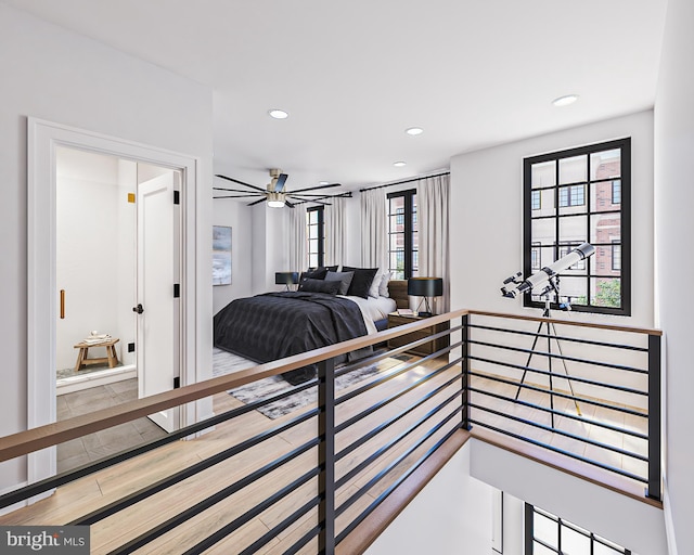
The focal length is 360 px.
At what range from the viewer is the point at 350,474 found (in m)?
1.60

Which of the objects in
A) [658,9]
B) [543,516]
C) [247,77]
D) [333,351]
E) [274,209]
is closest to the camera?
[333,351]

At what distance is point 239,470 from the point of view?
6.90ft

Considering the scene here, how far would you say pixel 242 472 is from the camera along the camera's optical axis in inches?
82.3

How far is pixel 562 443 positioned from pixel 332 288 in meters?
3.59

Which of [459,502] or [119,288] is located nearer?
[459,502]

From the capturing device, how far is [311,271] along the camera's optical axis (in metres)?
6.48

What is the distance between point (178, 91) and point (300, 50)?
899 mm

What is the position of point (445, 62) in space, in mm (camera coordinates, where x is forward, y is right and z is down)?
(2234, 611, -1341)

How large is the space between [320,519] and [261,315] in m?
3.19

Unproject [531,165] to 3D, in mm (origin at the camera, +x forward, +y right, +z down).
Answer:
(3645, 1879, -1140)

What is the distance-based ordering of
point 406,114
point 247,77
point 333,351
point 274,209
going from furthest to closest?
1. point 274,209
2. point 406,114
3. point 247,77
4. point 333,351

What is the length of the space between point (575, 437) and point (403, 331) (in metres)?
1.26

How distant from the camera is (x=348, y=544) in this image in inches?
63.3

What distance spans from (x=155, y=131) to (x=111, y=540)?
2213 millimetres

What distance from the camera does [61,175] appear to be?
156 inches

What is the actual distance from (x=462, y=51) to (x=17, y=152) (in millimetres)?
2457

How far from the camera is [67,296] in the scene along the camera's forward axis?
4.10 m

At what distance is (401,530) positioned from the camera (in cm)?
187

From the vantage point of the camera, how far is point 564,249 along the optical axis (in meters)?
3.49

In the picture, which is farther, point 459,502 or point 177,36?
point 459,502

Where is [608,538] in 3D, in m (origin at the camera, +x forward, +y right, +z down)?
(2.02, 1.48, 1.47)

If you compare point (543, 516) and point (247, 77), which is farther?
point (543, 516)
